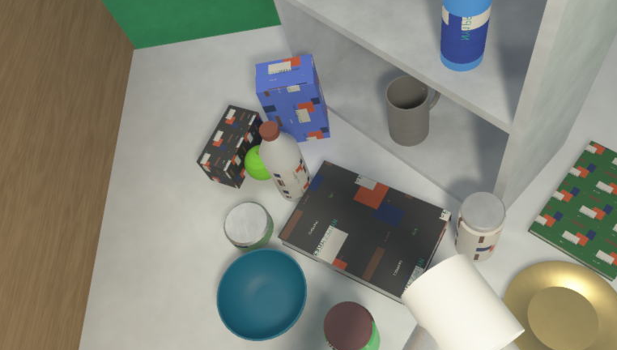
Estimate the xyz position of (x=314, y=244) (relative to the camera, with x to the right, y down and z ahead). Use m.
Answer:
(0.010, 0.116, 0.832)

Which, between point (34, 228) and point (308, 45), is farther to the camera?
point (308, 45)

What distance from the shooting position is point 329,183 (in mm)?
881

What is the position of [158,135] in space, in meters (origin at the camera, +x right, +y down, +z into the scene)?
(-0.318, -0.083, 1.057)

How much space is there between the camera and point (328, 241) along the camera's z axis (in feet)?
2.723

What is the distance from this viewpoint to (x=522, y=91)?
1.725 feet

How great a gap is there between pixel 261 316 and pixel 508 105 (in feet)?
1.654

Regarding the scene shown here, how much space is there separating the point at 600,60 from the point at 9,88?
2.834 ft

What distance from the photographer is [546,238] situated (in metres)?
0.781

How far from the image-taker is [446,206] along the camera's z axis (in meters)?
0.854

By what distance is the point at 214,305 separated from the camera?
85.2 cm

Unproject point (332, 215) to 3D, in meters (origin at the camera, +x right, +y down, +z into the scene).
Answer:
(0.041, 0.069, 0.851)

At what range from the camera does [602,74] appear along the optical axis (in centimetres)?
91.5

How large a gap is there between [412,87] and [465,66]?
236mm

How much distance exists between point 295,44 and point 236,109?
0.166 meters

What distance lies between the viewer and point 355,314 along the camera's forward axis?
0.686 meters

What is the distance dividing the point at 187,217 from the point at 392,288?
16.24 inches

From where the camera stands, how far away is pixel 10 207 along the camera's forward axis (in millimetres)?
752

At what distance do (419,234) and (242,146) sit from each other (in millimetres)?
357
